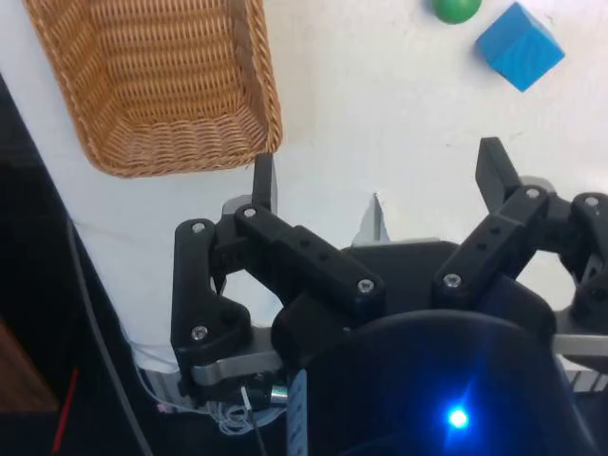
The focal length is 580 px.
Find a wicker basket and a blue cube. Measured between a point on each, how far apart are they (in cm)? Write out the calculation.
Wicker basket: at (165, 80), depth ≈ 56.6 cm
Blue cube: at (518, 47), depth ≈ 51.5 cm
Gap in the image plane ≈ 32.4 cm
Depth gap = 56.6 - 51.5 = 5.1 cm
Total distance = √(gap in the image plane² + depth gap²) = √(32.4² + 5.1²) = 32.8 cm
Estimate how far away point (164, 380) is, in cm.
99.1
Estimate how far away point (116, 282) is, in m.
0.804
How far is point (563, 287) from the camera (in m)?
0.836
